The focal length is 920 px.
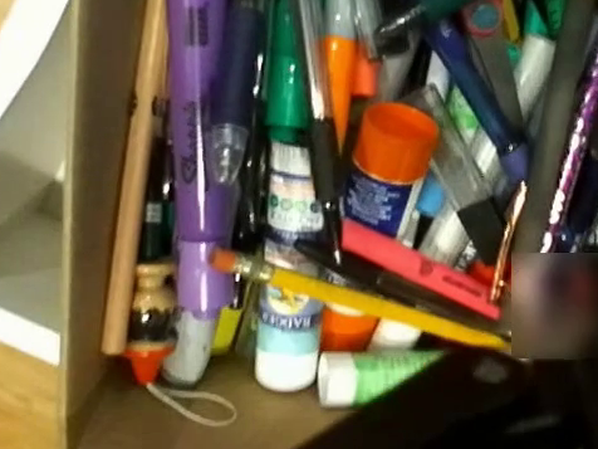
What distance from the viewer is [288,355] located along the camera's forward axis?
34.2 cm

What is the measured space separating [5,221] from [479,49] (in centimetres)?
25.0

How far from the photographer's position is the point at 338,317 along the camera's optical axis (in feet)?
1.14

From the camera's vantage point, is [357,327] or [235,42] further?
[357,327]

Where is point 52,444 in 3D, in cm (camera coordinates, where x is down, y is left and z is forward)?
(21.0, 23.0, 94.7)

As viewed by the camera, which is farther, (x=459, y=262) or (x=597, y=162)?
(x=459, y=262)

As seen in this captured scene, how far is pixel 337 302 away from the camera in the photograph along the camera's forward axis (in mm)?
326

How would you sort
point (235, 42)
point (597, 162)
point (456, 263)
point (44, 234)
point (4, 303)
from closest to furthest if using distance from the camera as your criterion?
point (235, 42)
point (597, 162)
point (456, 263)
point (4, 303)
point (44, 234)

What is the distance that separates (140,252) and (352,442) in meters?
0.22

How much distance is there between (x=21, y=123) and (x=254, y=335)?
125mm

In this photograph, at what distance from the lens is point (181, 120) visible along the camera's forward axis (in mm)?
293

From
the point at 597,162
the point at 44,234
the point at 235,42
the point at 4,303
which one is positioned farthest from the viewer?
the point at 44,234

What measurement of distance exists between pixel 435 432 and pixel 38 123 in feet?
1.08

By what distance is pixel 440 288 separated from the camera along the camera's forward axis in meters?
0.33

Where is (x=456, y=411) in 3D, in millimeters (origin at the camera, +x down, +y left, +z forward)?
(23, -19, 110)

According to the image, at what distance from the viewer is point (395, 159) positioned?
30.7 centimetres

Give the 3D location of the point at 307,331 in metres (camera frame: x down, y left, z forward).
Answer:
(0.039, -0.004, 0.339)

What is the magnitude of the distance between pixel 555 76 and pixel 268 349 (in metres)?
0.14

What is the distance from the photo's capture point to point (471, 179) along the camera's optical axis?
0.33 meters

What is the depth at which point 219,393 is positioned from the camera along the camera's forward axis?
0.34m

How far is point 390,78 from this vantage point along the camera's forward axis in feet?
1.05

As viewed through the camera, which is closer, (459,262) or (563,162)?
(563,162)

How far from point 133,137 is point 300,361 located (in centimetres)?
10.0
